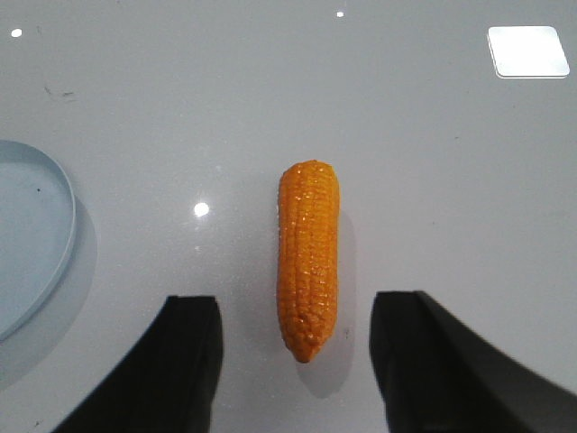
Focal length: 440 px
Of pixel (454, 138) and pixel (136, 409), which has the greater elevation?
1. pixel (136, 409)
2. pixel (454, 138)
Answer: 1
